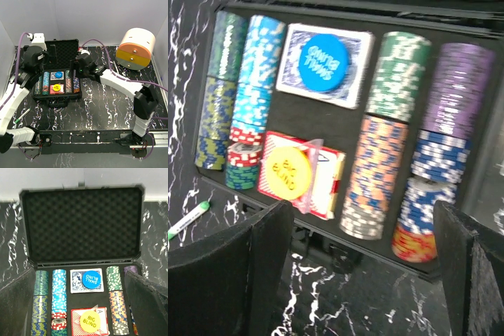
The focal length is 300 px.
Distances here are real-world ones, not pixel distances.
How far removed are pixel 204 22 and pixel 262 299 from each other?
0.452 meters

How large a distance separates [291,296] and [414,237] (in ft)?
0.744

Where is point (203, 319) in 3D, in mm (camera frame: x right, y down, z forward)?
(-32, 37, 78)

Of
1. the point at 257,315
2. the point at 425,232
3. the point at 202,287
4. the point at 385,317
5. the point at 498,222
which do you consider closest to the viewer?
the point at 202,287

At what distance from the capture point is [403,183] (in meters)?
0.255

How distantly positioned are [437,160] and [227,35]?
26.2cm

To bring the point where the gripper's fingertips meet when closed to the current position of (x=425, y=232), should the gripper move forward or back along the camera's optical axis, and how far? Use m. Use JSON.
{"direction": "forward", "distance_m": 0.086}

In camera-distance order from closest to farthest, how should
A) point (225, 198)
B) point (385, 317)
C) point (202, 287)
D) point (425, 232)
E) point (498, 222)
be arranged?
point (202, 287)
point (425, 232)
point (498, 222)
point (385, 317)
point (225, 198)

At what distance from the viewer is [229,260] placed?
9.0 cm

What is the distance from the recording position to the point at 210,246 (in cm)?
9.3

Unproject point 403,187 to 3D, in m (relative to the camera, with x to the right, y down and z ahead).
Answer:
(0.058, 0.017, 0.255)

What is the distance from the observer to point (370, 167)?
253 mm

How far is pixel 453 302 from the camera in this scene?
0.105 metres

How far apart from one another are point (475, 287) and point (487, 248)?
1.2 centimetres

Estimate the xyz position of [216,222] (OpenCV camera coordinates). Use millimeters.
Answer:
(-170, 80, 463)

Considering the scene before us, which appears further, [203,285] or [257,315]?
[257,315]

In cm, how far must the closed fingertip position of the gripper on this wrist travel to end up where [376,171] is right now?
10.7

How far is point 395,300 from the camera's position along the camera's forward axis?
32.1 cm

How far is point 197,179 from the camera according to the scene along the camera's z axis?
1.575 feet

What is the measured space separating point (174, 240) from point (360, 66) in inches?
16.75

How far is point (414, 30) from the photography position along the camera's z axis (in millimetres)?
244

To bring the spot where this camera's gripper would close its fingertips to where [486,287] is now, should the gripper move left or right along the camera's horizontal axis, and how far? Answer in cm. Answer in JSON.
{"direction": "right", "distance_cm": 2.6}

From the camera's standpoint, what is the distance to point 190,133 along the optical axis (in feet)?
1.584

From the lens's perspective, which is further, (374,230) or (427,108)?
(374,230)

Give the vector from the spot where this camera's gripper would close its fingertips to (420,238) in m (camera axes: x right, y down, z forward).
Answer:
(0.055, 0.037, 0.088)

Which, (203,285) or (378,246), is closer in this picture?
(203,285)

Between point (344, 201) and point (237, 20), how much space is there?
0.733 feet
